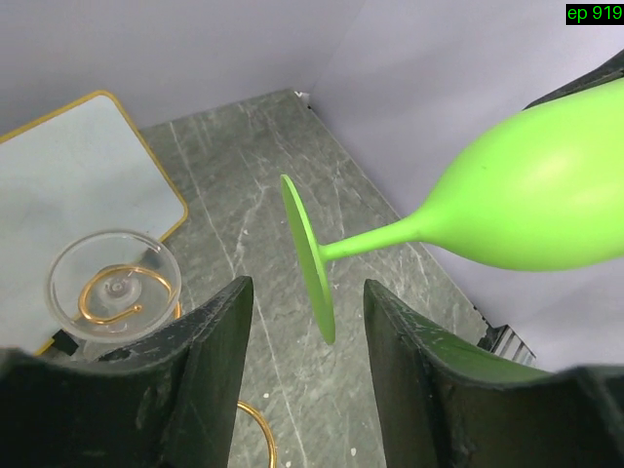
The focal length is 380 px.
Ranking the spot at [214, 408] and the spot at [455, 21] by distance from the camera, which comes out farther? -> The spot at [455, 21]
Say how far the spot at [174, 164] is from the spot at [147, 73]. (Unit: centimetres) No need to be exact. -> 15cm
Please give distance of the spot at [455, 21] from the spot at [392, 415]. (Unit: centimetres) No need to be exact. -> 74cm
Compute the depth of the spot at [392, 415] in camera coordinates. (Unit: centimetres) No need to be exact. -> 9cm
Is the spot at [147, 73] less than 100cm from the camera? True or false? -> True
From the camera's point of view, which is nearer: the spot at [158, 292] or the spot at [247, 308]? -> The spot at [247, 308]
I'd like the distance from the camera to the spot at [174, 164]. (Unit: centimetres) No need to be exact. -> 66cm
